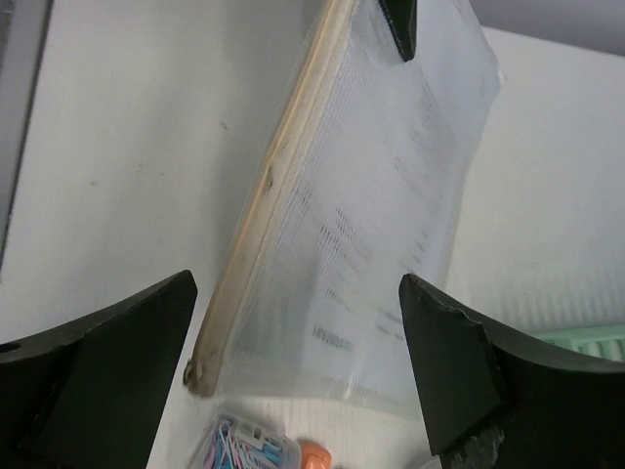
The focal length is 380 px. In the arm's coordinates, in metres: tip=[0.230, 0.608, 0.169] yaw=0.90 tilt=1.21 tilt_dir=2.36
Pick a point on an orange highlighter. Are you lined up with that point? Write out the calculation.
Orange highlighter: pixel (311, 451)
Going straight down, the gripper lands at: (252, 317)
Offset right in the image ≈ 0.043 m
Offset up in the image ≈ -0.087 m
Image right, in the arm's axes = (cos(yaw), sin(yaw)) = (cos(0.90), sin(0.90)) = (0.622, 0.783)
Image up, in the arm's axes = (-sin(yaw), cos(yaw)) = (-0.783, 0.622)
Move = offset right × image right + offset up × image up = 0.043 × (0.622, 0.783) + (-0.087) × (-0.783, 0.622) = (0.095, -0.020) m
Target = tip + move = (0.230, 0.608) + (0.095, -0.020) = (0.325, 0.588) m
Distance to move = √(0.095² + (-0.020)²) = 0.097 m
Lined up (within 0.02 m)? 0.097 ≥ 0.02, so no
